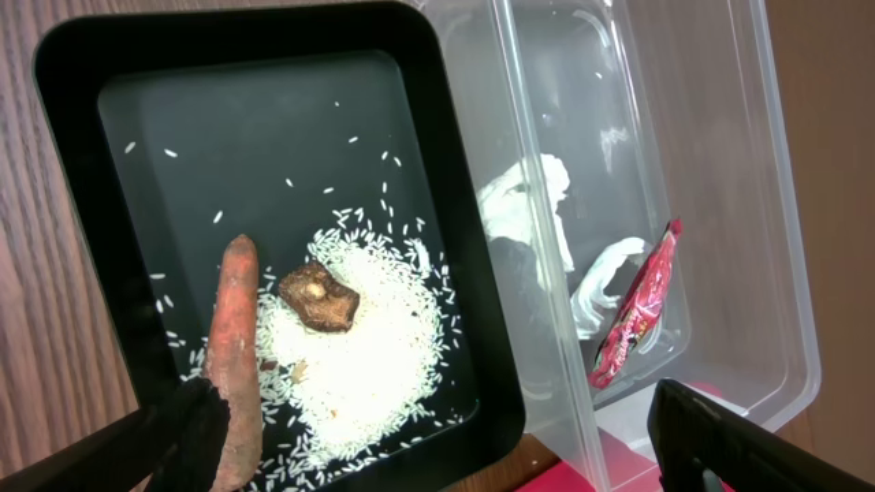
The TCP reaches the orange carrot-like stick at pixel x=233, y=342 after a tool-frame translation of 9.8 cm left, 6.3 cm down and 10.0 cm forward.
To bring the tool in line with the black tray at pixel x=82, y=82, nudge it left.
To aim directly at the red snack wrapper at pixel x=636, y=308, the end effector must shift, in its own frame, down.
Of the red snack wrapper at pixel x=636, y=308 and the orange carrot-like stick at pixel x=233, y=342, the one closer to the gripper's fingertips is the orange carrot-like stick.
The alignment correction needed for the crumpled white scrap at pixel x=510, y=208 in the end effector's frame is 4.6 cm right and 3.0 cm down.
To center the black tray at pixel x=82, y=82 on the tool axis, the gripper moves 17.1 cm left and 5.0 cm up.
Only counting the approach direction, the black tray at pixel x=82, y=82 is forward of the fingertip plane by 15.3 cm.
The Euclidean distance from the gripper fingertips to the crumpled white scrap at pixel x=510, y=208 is 20.2 cm.
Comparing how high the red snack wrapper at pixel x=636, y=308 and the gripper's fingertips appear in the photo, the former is higher.
